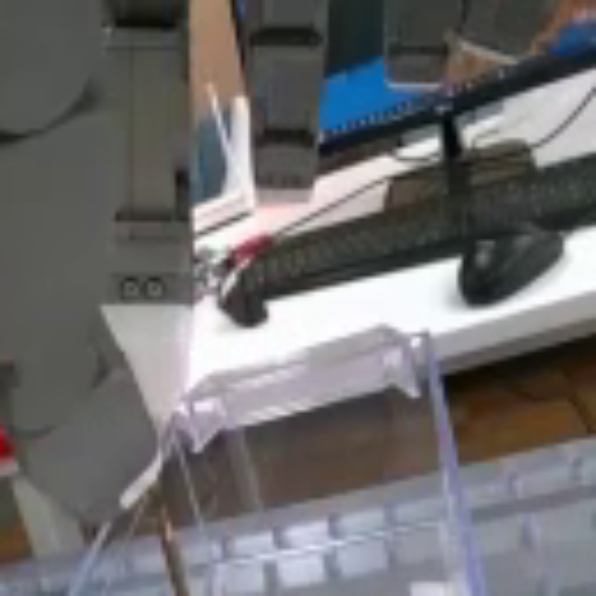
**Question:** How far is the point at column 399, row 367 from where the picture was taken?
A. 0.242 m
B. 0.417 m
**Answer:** A

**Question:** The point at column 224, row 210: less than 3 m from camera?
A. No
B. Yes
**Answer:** B

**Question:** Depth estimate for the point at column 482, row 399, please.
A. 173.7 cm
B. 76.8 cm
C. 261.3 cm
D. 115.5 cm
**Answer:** A

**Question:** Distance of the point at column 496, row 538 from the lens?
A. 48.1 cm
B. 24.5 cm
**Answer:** B

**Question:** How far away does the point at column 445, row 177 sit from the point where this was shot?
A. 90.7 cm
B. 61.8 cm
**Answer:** A

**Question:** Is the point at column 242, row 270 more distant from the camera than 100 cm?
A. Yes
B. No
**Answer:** B

